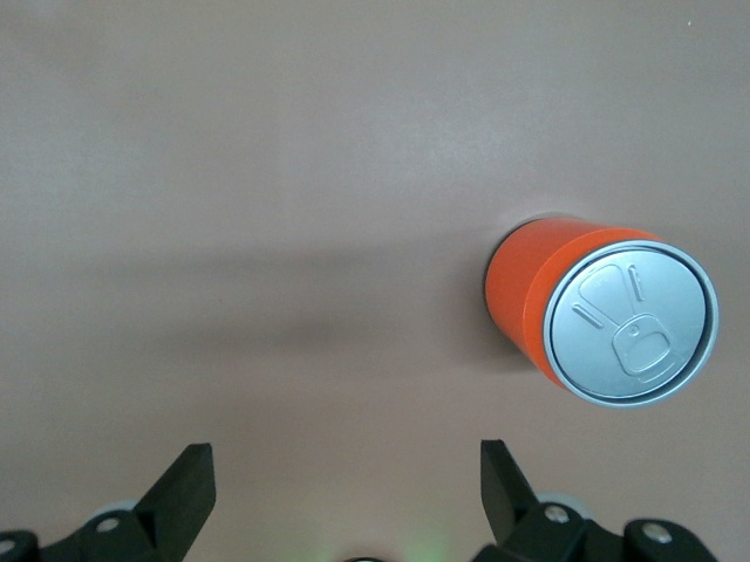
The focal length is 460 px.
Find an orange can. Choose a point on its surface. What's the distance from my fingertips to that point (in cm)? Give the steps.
Where the fingertips would meet: pixel (348, 447), depth ≈ 16.4 cm
Orange can: pixel (611, 309), depth ≈ 42.2 cm
Ahead = object depth - fingertip depth = 42.2 - 16.4 = 25.8 cm
Right of the fingertips ≈ 22.9 cm
Down from the fingertips ≈ -3.5 cm
Distance = √(ahead² + right² + down²) = √(25.8² + 22.9² + (-3.5)²) = 34.7 cm
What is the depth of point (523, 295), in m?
0.470
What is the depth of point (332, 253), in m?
0.605
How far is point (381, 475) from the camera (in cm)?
67.7
